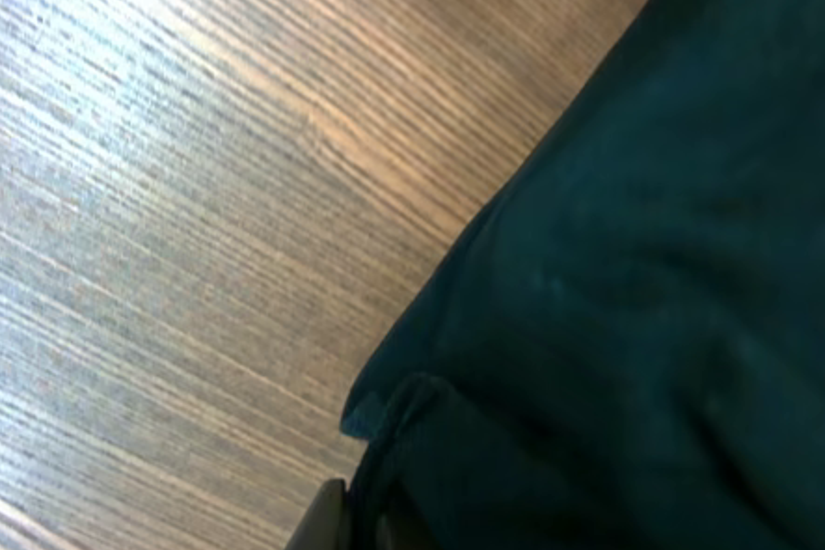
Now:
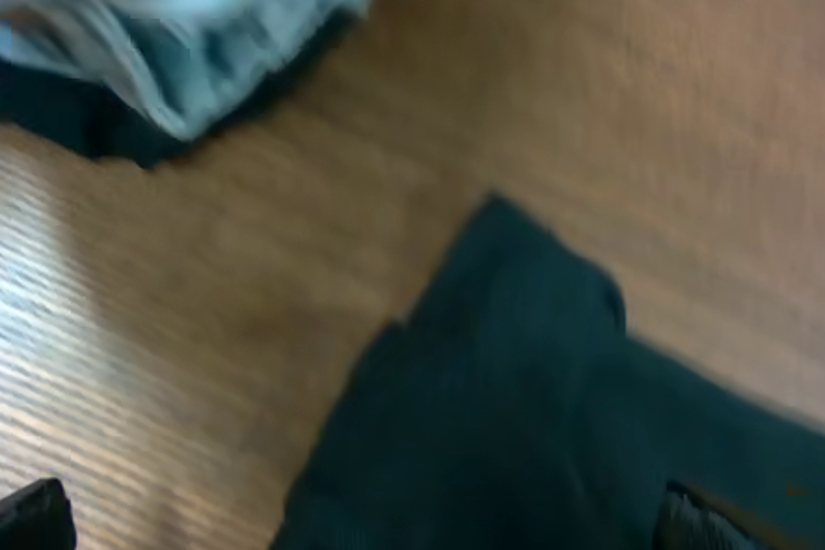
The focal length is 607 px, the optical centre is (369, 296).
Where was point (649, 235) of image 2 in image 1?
out of view
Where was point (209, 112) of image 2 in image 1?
out of view
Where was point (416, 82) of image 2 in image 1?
out of view
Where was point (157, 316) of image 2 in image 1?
out of view
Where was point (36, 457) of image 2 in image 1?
[331, 30]
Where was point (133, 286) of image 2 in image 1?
out of view
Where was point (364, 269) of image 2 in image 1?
out of view
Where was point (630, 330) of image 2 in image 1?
out of view
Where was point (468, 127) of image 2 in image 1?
out of view
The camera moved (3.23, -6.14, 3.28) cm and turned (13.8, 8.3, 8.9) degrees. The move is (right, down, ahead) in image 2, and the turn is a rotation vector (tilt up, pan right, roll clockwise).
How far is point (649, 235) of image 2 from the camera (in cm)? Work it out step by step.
Match in image 1: out of view, so can't triangulate
Depth ≈ 18.4 cm
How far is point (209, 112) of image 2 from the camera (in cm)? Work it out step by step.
Match in image 1: out of view, so can't triangulate
Depth ≈ 12.2 cm
